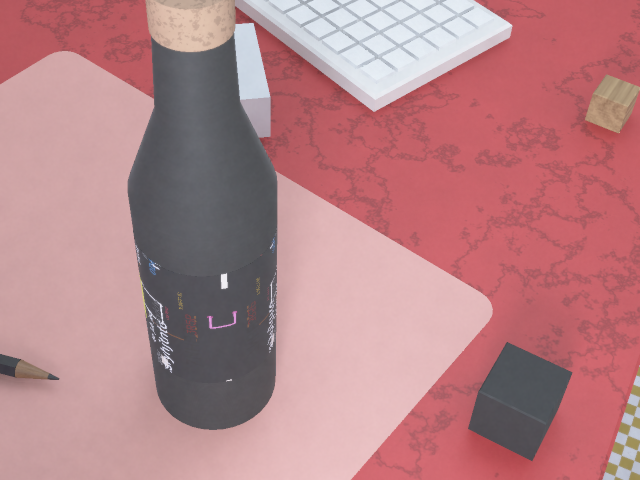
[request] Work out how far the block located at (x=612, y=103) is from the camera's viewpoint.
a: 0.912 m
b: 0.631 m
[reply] b
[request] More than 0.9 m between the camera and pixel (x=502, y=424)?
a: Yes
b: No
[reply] b
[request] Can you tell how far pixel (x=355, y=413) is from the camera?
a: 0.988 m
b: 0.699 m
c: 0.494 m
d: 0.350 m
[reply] c
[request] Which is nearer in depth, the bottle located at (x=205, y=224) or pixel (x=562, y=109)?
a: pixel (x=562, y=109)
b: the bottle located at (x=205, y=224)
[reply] b
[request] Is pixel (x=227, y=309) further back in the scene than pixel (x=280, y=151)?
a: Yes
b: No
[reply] b
